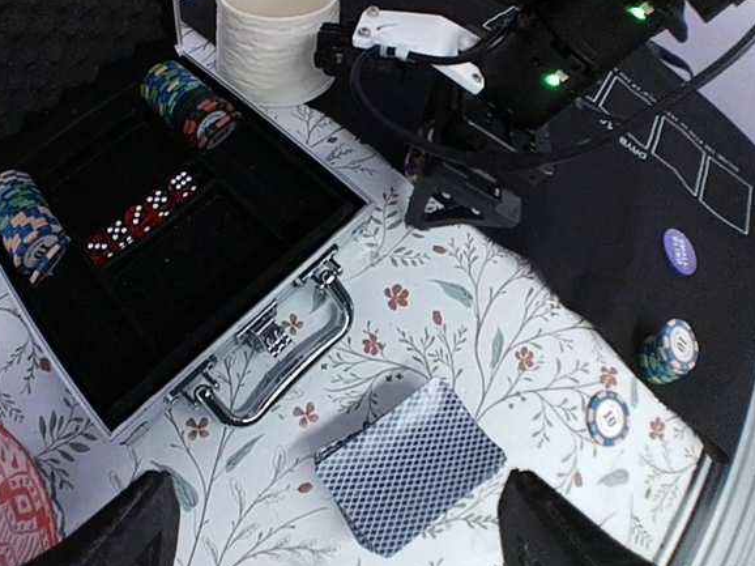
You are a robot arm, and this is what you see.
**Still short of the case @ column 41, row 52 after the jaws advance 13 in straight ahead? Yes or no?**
no

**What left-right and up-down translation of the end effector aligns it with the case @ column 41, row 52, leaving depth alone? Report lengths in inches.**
left: 7.6, then up: 4.8

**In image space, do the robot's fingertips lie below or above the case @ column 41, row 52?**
below

